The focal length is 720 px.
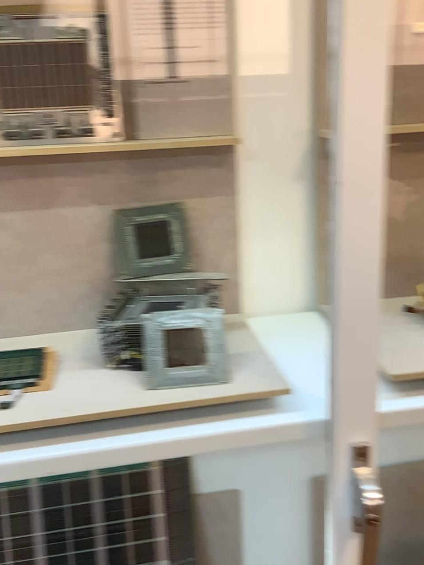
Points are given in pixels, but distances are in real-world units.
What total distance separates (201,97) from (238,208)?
285 millimetres

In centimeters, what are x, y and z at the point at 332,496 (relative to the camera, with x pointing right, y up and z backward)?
(15, -26, -89)

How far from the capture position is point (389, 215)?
1161 mm

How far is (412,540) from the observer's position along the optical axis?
1423 millimetres

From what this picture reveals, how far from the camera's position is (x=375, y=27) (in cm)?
71

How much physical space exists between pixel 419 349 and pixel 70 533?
26.4 inches

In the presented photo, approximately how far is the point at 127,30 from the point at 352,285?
0.52 metres

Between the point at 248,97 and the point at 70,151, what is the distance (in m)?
0.31

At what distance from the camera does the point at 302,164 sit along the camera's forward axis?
115 centimetres

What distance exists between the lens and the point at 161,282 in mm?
1070

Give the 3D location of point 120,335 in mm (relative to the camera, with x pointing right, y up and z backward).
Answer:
(-126, -73, -999)

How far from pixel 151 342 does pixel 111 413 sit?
0.36 ft

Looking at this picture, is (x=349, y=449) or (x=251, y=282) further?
(x=251, y=282)

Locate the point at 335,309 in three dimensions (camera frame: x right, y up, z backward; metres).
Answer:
(0.14, -0.03, -0.80)

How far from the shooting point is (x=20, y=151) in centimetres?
85

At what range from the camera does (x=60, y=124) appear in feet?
2.97

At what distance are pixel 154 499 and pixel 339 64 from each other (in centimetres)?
84

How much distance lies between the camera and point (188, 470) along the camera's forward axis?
129 cm

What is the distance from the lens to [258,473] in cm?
133
